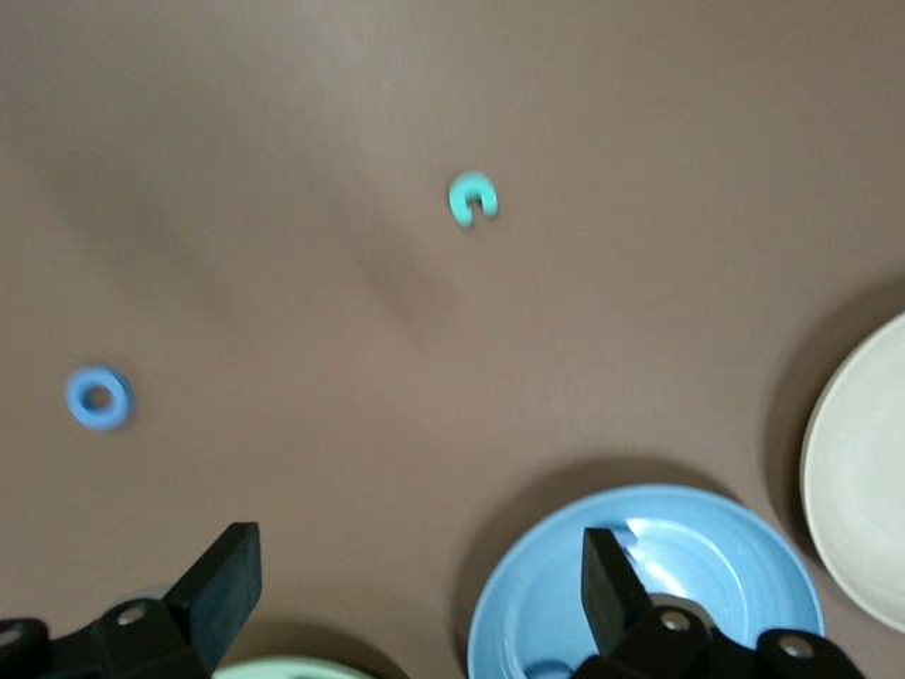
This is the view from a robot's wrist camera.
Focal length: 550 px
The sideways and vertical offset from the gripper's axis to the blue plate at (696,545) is 14.8 centimeters to the right and 6.5 centimeters down.
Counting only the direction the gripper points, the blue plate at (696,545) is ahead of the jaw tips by 14.4 centimeters.
